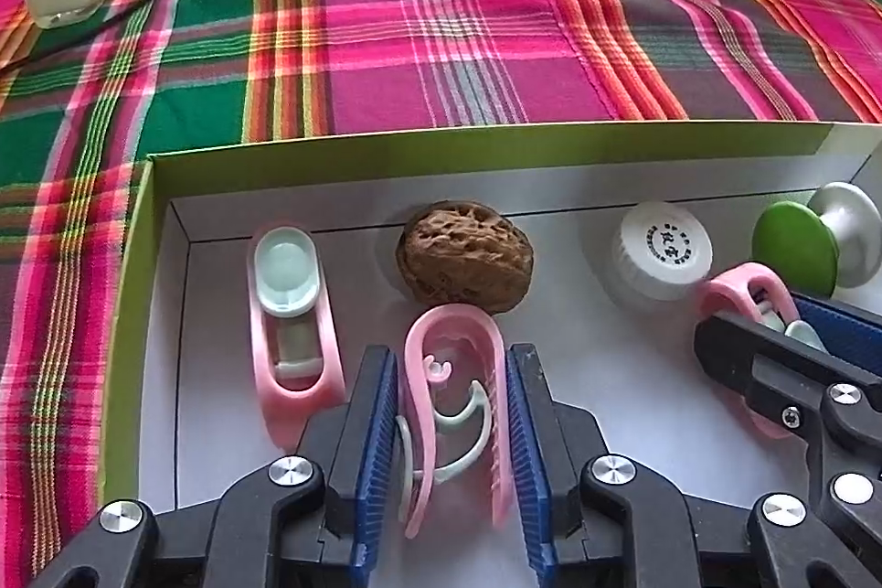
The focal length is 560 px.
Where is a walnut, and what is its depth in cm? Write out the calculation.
Position in the image: (460, 251)
Endpoints: (396, 247), (532, 262)
Span in the image = √((532 − 396)² + (262 − 247)²) = 137 px
True span ≈ 3.1 cm
Distance from the camera = focal length × true span ÷ span in the image = 560 × 3.1 ÷ 137 = 12.7 cm
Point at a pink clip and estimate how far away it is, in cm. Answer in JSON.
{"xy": [292, 334], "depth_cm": 11.2}
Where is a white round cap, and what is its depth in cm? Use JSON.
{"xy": [664, 247], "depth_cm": 13.6}
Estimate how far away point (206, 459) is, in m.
0.11
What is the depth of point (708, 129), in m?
0.14
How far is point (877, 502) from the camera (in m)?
0.06
